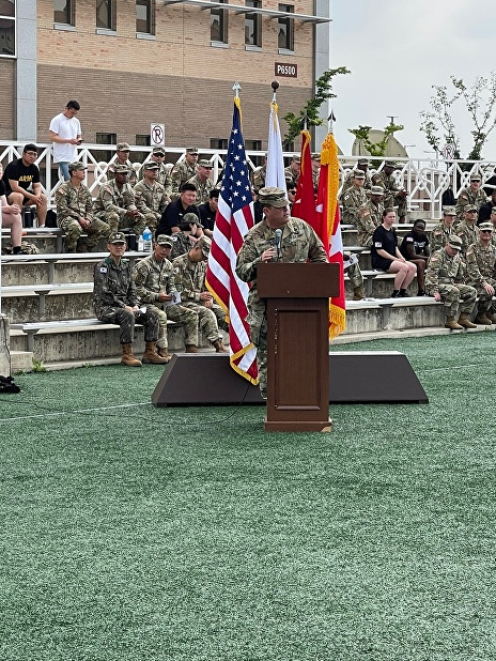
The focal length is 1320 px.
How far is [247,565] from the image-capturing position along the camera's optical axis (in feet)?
21.6

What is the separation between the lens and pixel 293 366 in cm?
1068

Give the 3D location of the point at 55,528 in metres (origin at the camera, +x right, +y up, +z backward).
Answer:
(-1.07, -1.10, -7.37)

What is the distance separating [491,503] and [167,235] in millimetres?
9955

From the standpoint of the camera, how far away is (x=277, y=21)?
45458mm

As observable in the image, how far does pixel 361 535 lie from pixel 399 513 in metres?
0.59

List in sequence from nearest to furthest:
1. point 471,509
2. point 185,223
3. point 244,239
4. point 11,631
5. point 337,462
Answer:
point 11,631
point 471,509
point 337,462
point 244,239
point 185,223

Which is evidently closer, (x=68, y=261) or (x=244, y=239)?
(x=244, y=239)

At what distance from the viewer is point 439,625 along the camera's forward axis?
559 cm

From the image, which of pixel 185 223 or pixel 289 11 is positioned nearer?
pixel 185 223

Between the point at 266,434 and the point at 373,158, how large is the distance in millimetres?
19976

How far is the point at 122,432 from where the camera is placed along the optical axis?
1065 centimetres

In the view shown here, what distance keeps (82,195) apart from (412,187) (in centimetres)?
1345

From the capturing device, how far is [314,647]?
5.31 meters

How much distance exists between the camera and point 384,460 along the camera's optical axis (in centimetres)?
941

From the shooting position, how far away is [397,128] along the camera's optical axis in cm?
4607

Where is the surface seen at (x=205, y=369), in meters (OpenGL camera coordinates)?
(-0.39, -0.36, -12.33)

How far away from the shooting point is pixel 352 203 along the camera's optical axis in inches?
985

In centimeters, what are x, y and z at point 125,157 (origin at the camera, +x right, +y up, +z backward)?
(-213, 301, -2295)

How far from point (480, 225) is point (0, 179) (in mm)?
8288

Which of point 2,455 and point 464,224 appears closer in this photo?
point 2,455

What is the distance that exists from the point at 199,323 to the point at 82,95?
79.4 ft

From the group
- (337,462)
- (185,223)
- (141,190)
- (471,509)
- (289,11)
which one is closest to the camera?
(471,509)
